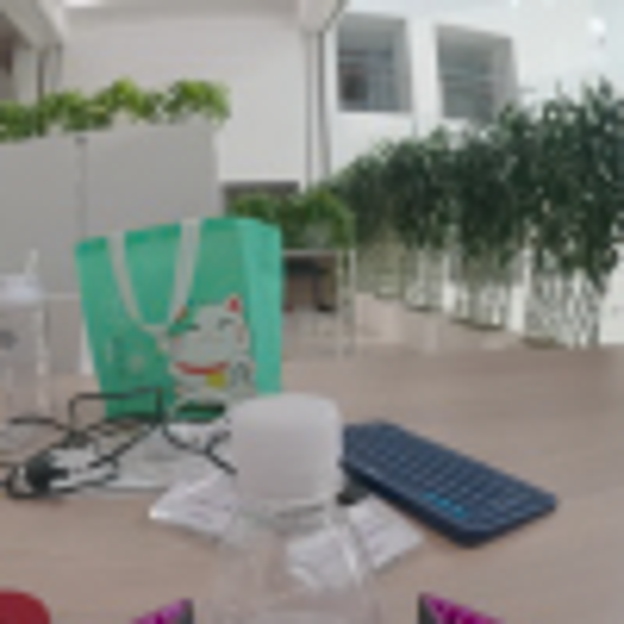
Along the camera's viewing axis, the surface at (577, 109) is 253 cm out.
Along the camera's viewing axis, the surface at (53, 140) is 281 cm out.
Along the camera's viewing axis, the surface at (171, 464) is 54 cm out.
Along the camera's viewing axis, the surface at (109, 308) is 69 cm out.
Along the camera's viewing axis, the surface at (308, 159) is 752 cm out.
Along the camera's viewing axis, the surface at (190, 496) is 46 cm out.
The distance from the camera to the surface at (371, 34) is 685 cm.
